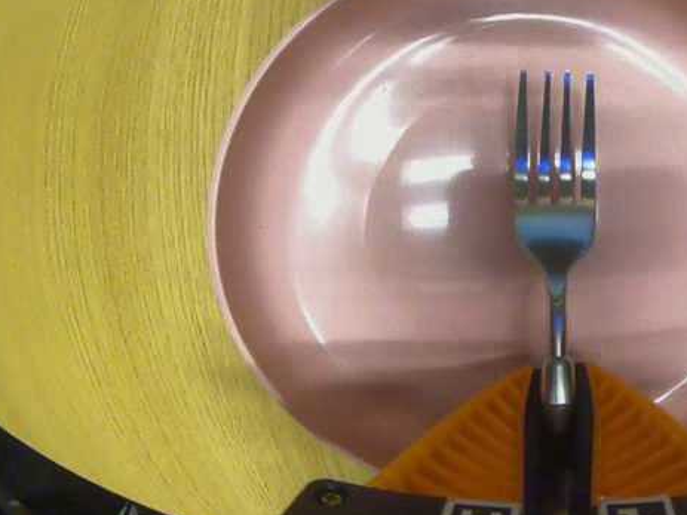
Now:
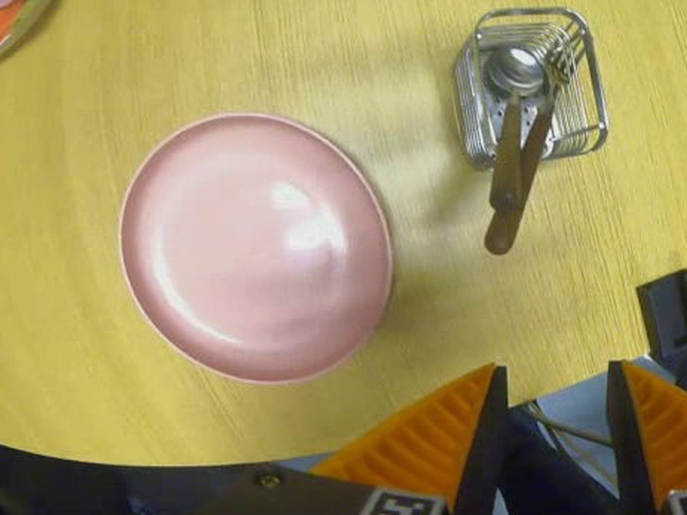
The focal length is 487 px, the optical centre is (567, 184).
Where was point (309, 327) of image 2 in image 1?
hidden
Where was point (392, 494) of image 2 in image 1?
on the gripper
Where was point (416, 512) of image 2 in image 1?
on the gripper
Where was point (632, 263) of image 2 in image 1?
out of view
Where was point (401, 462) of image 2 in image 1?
on the gripper
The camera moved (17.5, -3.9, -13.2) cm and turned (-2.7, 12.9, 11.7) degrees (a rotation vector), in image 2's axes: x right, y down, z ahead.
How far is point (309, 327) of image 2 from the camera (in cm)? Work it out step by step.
Match in image 1: hidden, so can't triangulate
Depth ≈ 29.3 cm
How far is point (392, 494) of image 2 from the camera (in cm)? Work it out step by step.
Match in image 1: it moves with the camera, so can't triangulate
Depth ≈ 6.5 cm
